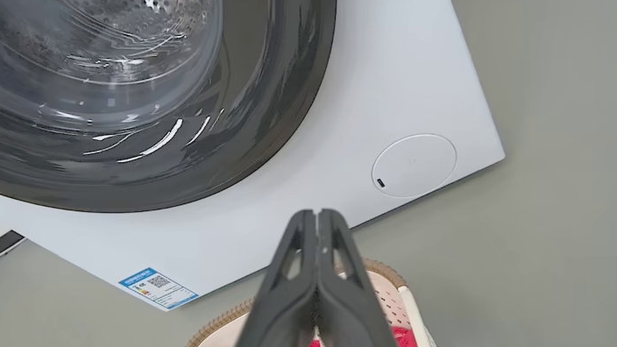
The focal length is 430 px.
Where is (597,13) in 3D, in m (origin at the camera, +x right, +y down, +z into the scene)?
(0.412, -0.228, 0.610)

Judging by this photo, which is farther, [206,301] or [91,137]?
[206,301]

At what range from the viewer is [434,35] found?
0.425 m

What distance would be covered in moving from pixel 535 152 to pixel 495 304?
201 millimetres

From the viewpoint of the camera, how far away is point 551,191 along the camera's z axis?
1.574ft

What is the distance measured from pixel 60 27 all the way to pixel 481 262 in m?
0.506

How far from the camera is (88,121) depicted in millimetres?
468

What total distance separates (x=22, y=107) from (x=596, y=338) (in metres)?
0.600

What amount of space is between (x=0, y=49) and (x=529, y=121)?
0.615m

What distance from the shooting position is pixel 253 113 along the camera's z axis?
435mm

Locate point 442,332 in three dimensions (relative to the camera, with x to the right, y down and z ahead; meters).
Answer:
(0.142, 0.169, 0.452)

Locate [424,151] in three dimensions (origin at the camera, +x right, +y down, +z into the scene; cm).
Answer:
(13.9, -2.7, 51.8)

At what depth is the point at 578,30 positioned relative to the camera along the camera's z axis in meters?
0.612

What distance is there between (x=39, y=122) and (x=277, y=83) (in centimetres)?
26.3

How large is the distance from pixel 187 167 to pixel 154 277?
0.251 m

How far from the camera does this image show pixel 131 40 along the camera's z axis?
17.60 inches

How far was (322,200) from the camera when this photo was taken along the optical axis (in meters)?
0.551

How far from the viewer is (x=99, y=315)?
33.70 inches

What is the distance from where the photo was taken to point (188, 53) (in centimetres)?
43.4

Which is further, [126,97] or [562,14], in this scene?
[562,14]

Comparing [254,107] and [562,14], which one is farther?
[562,14]
